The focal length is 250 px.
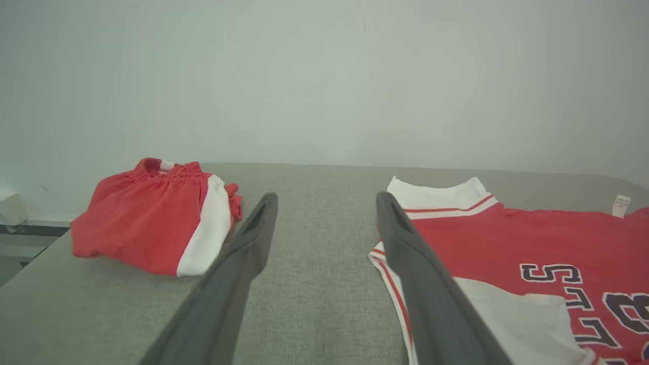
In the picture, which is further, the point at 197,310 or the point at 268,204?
the point at 268,204

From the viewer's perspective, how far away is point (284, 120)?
597 mm

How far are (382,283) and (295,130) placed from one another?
0.466 m

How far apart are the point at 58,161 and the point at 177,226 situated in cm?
71.0

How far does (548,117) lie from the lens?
0.613 m

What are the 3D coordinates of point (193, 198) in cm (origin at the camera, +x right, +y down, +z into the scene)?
(-14.0, 0.5, 26.0)

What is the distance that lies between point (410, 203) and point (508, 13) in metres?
0.516

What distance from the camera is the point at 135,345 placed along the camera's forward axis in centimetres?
18.2

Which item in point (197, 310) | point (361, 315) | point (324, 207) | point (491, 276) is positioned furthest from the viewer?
point (324, 207)

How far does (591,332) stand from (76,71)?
95.6 cm

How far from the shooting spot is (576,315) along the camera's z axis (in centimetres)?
20.8

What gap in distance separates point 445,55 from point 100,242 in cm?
67.5

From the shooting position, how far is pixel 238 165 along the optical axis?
0.477 m

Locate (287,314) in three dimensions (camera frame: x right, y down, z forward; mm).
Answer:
(-32, 102, 206)

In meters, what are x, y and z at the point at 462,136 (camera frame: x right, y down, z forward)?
(0.354, -0.148, 0.629)

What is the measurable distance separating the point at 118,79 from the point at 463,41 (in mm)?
784

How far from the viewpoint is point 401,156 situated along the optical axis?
2.128 ft

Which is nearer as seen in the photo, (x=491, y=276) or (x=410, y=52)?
(x=491, y=276)

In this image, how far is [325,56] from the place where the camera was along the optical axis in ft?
1.763

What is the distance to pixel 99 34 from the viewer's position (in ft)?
1.639

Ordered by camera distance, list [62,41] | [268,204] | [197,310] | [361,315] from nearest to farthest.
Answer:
[197,310] → [268,204] → [361,315] → [62,41]

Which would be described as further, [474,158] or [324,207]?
[474,158]

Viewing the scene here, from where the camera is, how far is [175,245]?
22.2 centimetres
